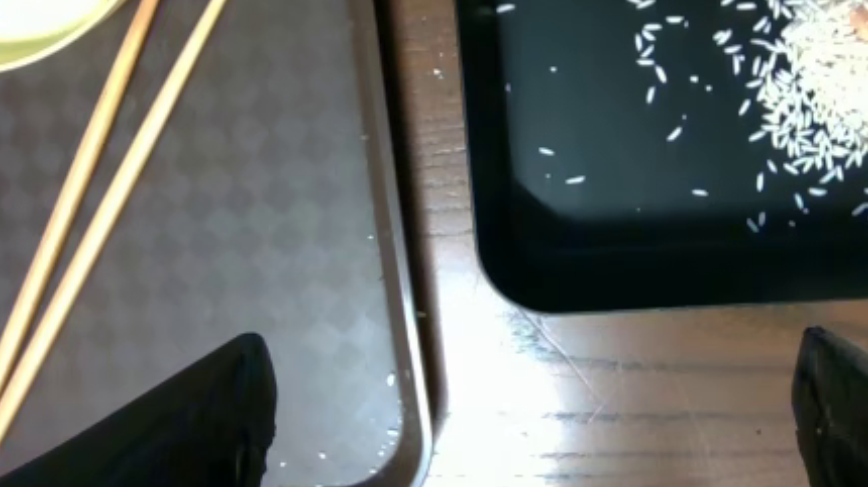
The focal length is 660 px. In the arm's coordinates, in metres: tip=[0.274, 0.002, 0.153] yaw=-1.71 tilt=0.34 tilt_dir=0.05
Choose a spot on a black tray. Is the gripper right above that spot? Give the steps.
Black tray: pixel (610, 243)
Where the gripper would land: (550, 197)
Error right in the image ≈ 0.024 m
Error up in the image ≈ -0.018 m
Image right, in the arm's axes = (cos(yaw), sin(yaw)) = (cos(-1.71), sin(-1.71)) = (-0.139, -0.990)
Image up, in the arm's axes = (-sin(yaw), cos(yaw)) = (0.990, -0.139)
Move = error right × image right + error up × image up = 0.024 × (-0.139, -0.990) + (-0.018) × (0.990, -0.139) = (-0.021, -0.021) m
Target = tip + move = (0.274, 0.002) + (-0.021, -0.021) = (0.253, -0.019) m
Length of the move = √((-0.021)² + (-0.021)²) = 0.030 m
Lined up (within 0.02 m)? 0.030 ≥ 0.02, so no
